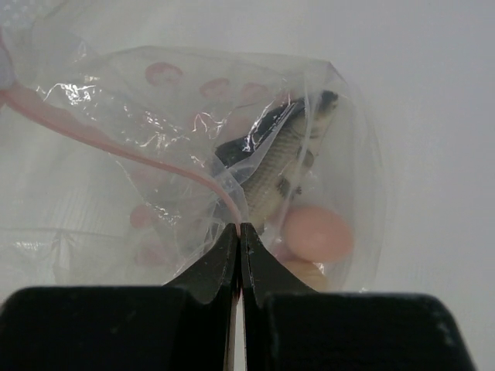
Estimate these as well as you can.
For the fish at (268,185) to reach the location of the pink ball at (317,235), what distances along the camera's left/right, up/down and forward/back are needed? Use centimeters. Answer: 4.3 right / 4.5 down / 0.9 back
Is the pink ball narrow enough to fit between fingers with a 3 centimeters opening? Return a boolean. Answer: false
